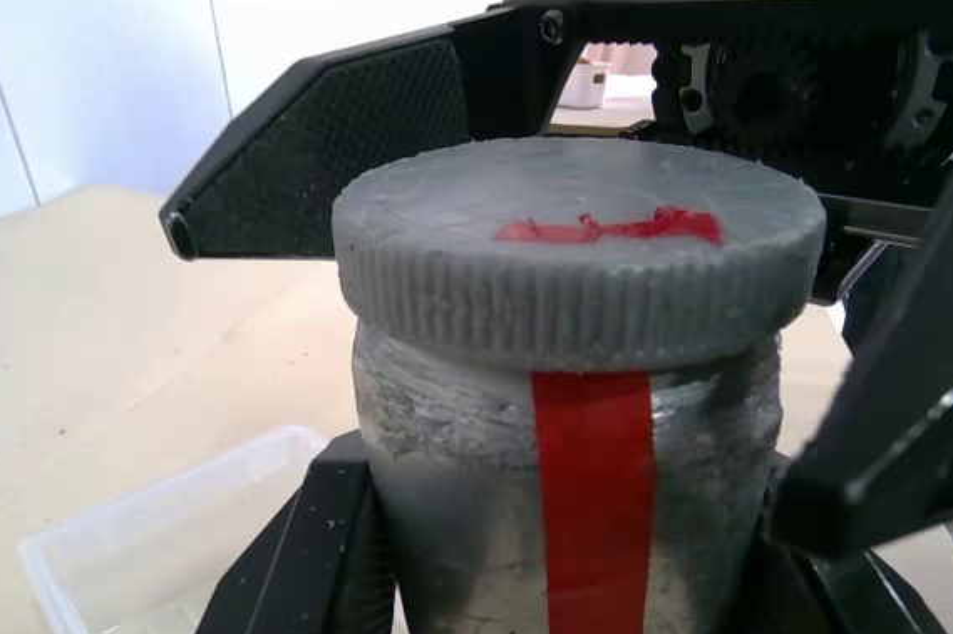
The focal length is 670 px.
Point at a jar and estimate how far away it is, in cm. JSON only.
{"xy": [571, 566], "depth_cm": 6.2}
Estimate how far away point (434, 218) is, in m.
0.059
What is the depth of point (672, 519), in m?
0.061
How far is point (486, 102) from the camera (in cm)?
9.8
